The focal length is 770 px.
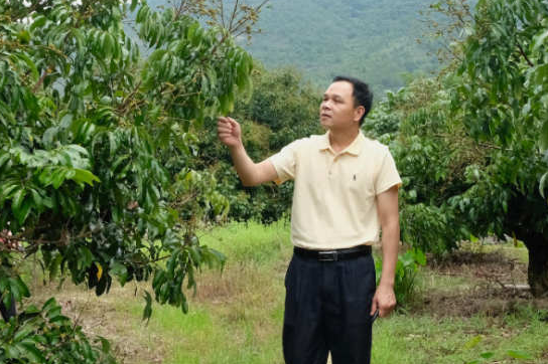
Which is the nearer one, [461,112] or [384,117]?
[461,112]

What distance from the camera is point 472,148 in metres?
7.60

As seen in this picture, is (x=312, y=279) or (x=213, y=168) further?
(x=213, y=168)

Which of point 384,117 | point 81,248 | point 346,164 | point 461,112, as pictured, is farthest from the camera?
point 384,117

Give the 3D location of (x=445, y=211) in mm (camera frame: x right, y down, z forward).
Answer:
(2007, 344, 9237)

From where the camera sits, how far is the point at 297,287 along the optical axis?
13.1ft

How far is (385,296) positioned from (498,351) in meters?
3.14

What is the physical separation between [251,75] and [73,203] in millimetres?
1212

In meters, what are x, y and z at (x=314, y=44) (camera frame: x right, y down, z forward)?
(2.66, -9.04, 50.73)

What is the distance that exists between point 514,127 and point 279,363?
277cm

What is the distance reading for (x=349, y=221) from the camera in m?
3.95

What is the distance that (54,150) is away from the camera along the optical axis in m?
2.97

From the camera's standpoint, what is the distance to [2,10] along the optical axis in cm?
430

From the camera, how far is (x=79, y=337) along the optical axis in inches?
125

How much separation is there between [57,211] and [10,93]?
1.78 ft

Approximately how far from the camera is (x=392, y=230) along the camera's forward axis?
395 centimetres

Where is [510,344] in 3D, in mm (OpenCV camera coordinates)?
(2028, 1398, 6864)

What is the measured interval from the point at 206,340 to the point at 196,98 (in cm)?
396

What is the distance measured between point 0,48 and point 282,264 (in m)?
9.67

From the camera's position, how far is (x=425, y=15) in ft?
24.2

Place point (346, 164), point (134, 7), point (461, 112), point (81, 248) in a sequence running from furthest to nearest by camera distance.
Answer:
point (461, 112), point (134, 7), point (346, 164), point (81, 248)

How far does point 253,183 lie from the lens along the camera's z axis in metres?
4.09

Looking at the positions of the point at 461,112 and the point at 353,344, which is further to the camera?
the point at 461,112
